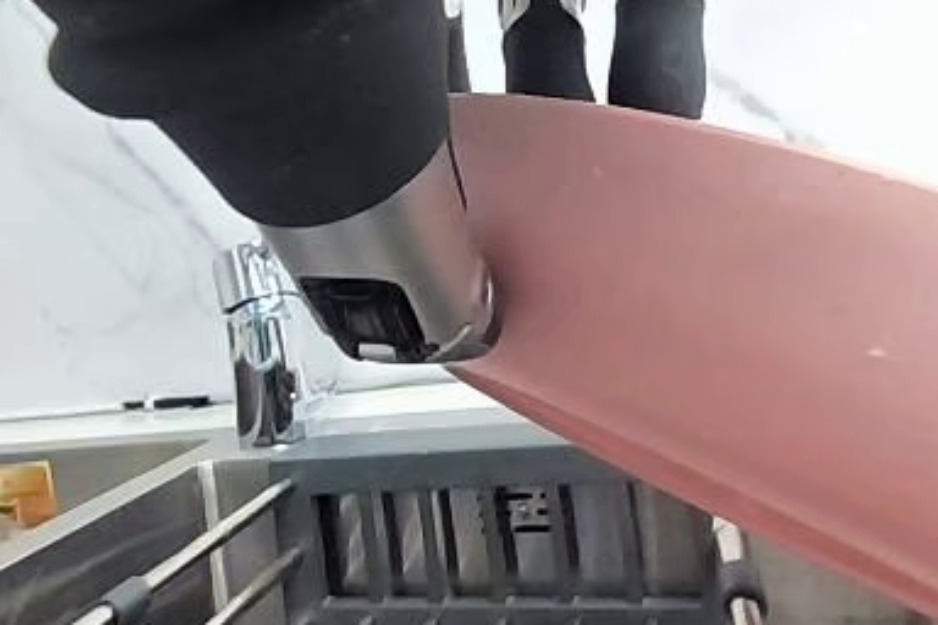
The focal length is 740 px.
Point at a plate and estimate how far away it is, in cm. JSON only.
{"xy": [843, 372], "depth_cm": 8.7}
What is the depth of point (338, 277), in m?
0.090
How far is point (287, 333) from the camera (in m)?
0.451
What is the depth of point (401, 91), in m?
0.070
